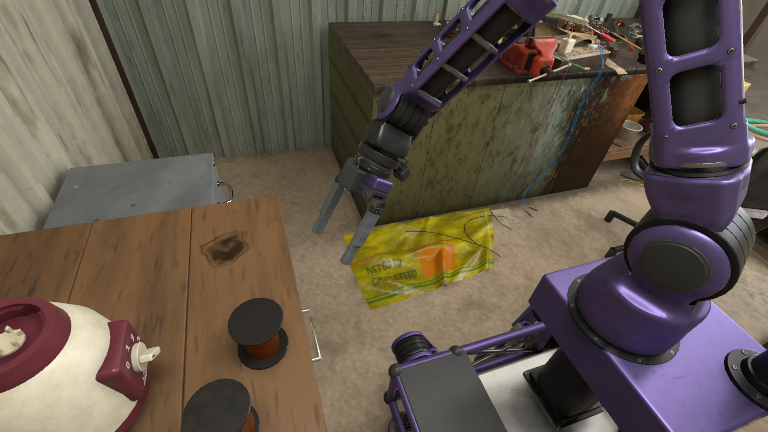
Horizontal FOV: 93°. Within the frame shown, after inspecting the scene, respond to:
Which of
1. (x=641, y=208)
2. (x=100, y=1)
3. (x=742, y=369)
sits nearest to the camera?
(x=742, y=369)

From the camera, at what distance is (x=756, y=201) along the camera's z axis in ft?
4.264

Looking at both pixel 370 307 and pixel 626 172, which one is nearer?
pixel 370 307

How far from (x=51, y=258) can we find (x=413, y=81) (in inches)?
29.30

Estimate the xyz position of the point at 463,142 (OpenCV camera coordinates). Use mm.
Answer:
(372, -344, 1724)

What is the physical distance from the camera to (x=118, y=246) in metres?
0.729

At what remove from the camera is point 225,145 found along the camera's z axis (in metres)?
2.189

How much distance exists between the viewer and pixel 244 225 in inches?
31.41

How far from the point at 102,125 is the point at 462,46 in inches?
60.05

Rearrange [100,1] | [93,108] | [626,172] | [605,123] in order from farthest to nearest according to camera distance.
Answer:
[626,172] > [605,123] > [100,1] > [93,108]

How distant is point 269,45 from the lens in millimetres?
1926

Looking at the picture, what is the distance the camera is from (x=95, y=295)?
646mm

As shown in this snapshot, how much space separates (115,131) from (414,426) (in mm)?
1698

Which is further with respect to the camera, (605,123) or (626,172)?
(626,172)

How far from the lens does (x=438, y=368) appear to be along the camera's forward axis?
2.660 feet

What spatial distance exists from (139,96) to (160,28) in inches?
14.65

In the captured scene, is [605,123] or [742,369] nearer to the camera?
[742,369]

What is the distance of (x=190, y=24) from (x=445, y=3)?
4.327 ft

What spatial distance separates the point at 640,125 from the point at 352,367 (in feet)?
7.099

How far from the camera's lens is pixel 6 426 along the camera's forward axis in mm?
378

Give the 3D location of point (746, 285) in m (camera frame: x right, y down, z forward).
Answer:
(1.781, 0.341, 1.810)

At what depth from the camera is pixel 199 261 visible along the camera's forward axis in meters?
0.718

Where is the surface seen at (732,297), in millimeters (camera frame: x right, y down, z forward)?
(1652, 386, 1747)
